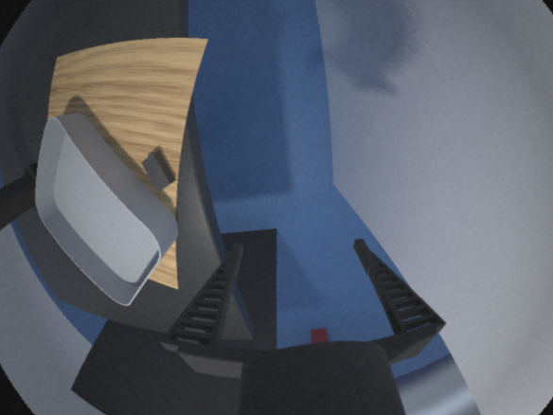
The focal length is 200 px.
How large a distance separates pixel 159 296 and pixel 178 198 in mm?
184

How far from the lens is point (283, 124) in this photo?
3.041 ft

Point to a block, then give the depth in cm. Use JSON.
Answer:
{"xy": [158, 171], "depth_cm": 17.5}

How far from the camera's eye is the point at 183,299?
10.52 inches

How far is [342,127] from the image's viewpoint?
0.745m

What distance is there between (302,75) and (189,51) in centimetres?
86.2

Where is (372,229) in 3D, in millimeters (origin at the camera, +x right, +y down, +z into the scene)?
(295, 69, 576)

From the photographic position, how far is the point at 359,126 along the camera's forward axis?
0.570 meters

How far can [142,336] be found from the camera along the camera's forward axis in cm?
51.8

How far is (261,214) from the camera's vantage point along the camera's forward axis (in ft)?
3.675

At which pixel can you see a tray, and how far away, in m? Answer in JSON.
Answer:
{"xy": [97, 211], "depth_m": 0.206}

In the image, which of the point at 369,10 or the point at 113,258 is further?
the point at 369,10

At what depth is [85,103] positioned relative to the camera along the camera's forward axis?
0.150 metres

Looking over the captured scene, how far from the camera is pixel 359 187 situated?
0.658m

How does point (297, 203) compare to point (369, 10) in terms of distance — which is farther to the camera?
point (297, 203)

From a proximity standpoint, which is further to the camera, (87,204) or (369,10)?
(369,10)

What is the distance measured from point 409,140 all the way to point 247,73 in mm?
819

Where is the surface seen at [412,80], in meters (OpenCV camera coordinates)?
(0.244, -0.233, 0.260)
